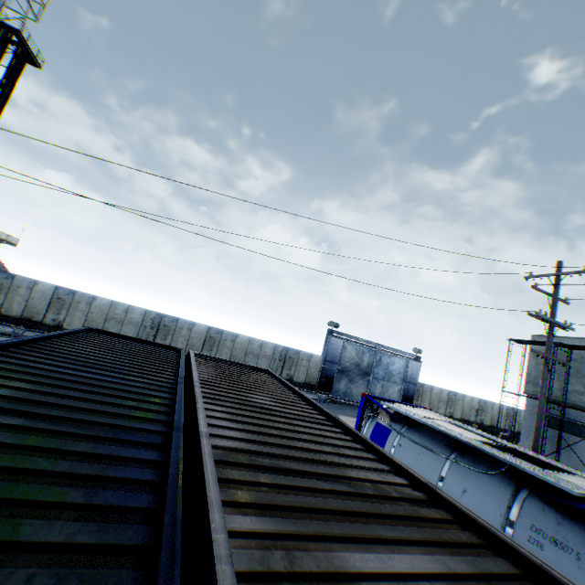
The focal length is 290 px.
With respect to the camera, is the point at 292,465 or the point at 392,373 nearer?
the point at 292,465

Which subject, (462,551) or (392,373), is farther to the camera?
(392,373)

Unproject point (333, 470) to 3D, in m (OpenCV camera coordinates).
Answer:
(0.43, 1.87, 3.07)

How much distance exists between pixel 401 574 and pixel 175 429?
205 cm

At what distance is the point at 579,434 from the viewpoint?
68.1 feet

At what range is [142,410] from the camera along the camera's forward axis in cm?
331

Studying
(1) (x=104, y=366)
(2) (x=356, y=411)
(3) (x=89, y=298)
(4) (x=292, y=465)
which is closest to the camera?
(4) (x=292, y=465)

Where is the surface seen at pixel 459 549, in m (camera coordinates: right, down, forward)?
(1.30, 2.00, 2.27)

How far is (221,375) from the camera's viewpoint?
671 centimetres

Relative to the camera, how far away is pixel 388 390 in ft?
98.8

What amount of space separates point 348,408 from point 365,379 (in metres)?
4.79

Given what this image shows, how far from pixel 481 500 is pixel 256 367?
6177mm

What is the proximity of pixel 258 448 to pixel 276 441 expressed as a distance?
1.29 ft

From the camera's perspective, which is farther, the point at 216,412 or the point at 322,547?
the point at 216,412

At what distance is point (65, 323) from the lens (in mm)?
21078

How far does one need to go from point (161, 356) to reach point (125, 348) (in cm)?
79

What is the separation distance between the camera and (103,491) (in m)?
1.79

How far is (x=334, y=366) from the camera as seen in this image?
28.1m

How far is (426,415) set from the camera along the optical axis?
29.5ft

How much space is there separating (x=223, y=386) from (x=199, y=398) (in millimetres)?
1696

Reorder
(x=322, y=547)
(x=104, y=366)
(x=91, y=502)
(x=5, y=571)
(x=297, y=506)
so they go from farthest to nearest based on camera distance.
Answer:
(x=104, y=366) > (x=297, y=506) > (x=322, y=547) > (x=91, y=502) > (x=5, y=571)

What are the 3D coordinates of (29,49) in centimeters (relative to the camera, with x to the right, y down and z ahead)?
(-2660, -2457, 2961)

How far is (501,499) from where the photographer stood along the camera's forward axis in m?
5.60
